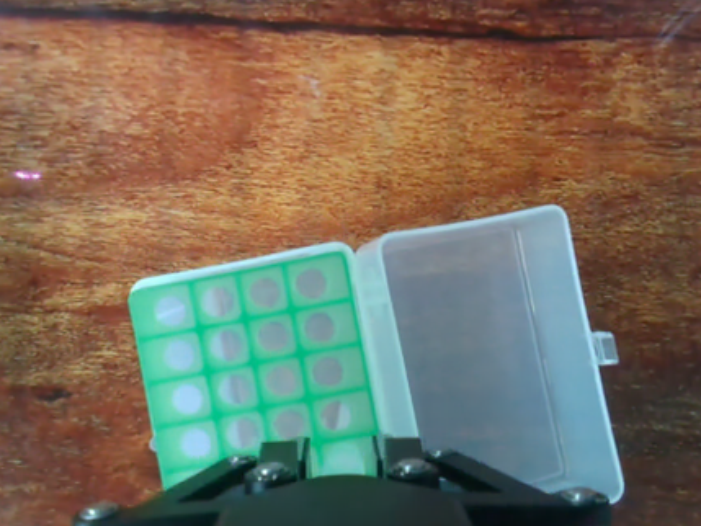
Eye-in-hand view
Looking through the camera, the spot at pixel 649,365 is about 40.8 centimeters away.
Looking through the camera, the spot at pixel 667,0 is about 40.2 centimeters away.
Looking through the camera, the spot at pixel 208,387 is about 27.8 centimeters away.
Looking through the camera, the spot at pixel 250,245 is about 41.0 centimeters away.
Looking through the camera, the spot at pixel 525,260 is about 40.4 centimeters away.
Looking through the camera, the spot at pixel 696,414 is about 40.8 centimeters away.
